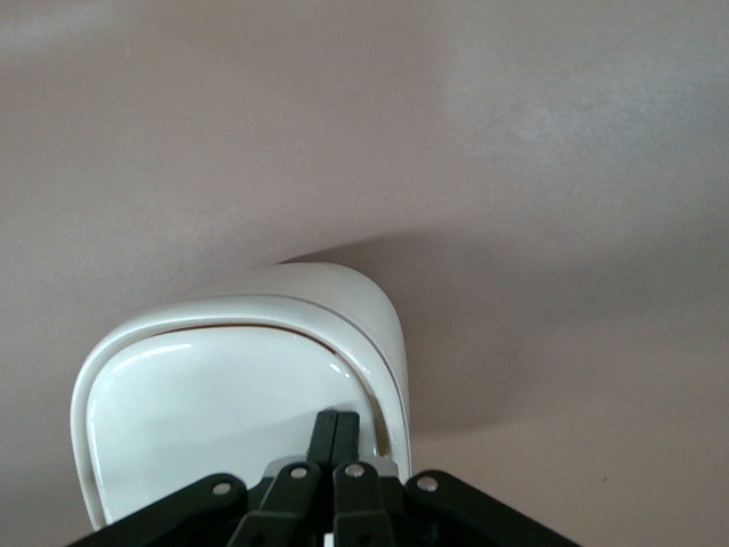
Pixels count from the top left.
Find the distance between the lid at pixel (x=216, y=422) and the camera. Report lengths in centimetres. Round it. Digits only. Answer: 15
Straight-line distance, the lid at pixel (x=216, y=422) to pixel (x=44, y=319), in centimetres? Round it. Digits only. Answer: 24
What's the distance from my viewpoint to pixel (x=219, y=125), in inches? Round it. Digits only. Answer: 11
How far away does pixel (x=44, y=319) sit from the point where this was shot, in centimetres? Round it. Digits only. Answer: 32
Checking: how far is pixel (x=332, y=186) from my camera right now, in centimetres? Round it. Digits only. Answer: 28
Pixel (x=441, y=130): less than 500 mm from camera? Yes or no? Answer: yes
